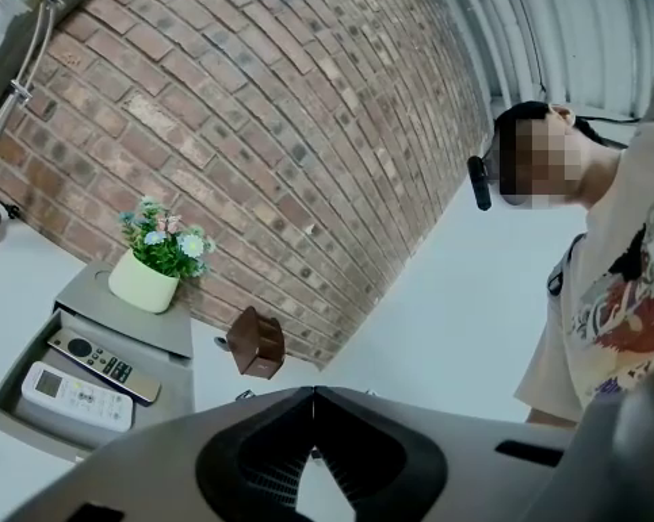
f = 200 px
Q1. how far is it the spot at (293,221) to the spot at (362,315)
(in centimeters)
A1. Around 55.9 cm.

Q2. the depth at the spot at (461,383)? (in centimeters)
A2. Around 58.2 cm.

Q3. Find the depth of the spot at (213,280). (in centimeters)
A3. Around 48.2 cm.

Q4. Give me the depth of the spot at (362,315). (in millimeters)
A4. Around 905 mm.

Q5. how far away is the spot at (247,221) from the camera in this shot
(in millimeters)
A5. Around 493 mm.

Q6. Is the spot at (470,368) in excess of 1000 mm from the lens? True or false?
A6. False.

